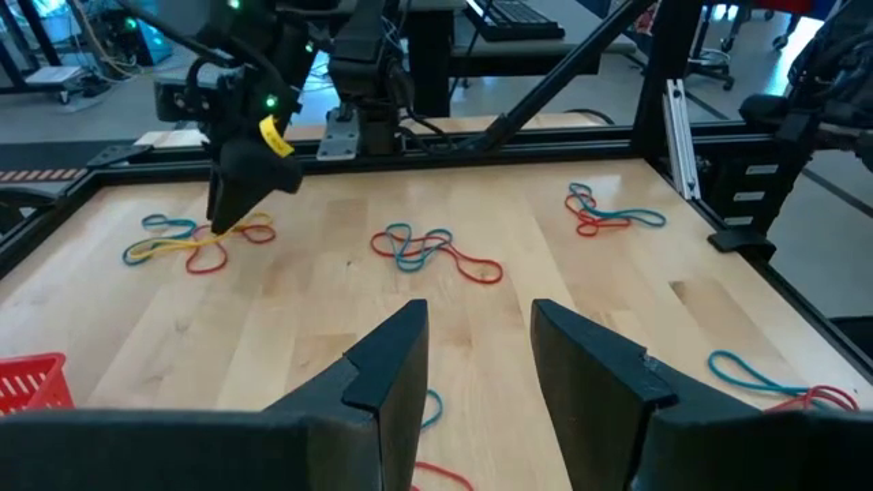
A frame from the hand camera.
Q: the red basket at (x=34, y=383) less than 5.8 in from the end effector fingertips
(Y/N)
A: N
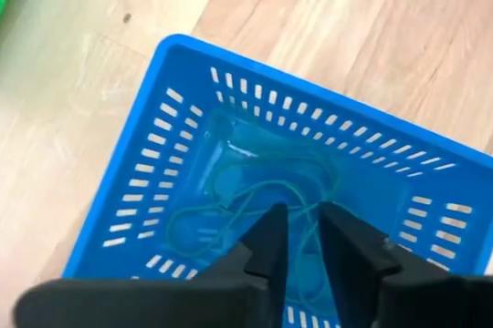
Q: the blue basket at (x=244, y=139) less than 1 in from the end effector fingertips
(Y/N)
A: N
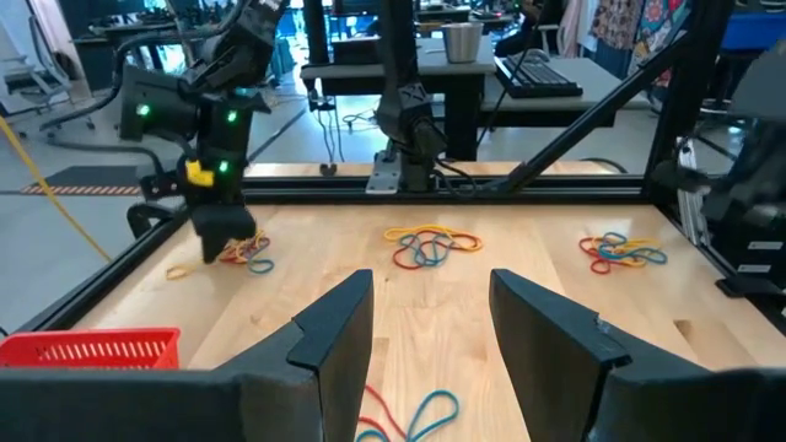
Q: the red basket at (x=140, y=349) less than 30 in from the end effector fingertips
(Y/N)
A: Y
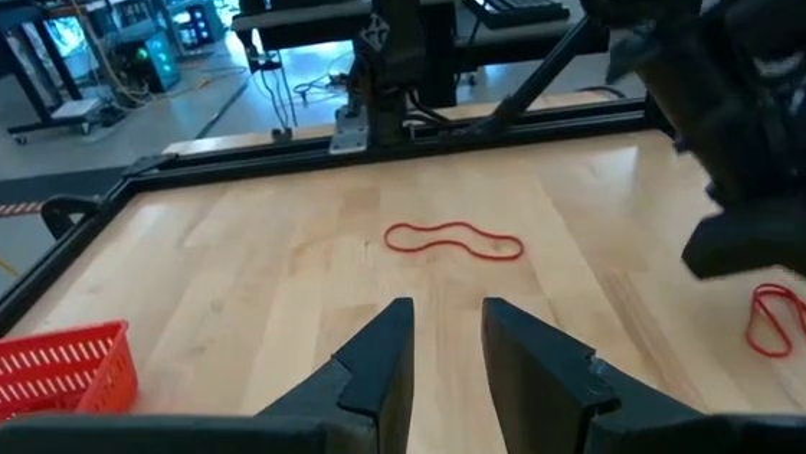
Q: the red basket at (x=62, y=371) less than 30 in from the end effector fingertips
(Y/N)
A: Y
